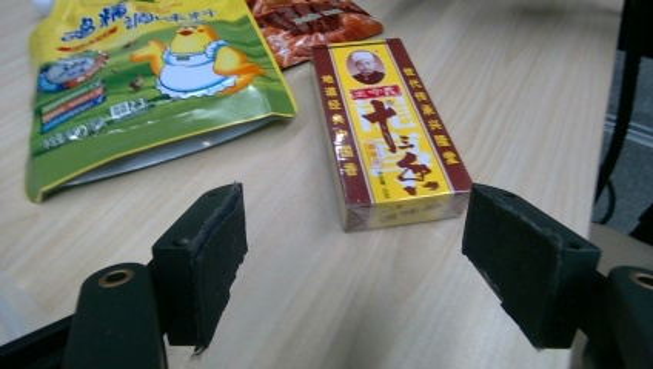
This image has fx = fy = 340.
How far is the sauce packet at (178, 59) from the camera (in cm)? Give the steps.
Actual span: about 13.3 cm
Opposite edges: (35, 106), (259, 34)
Apparent span = sqrt((259 - 35)^2 + (106 - 34)^2) = 235 px
Distance = focal length * actual span / apparent span = 340 * 13.3 / 235 = 19.2 cm
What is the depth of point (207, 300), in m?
0.07
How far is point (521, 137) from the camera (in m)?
0.20
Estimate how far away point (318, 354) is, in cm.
12.9
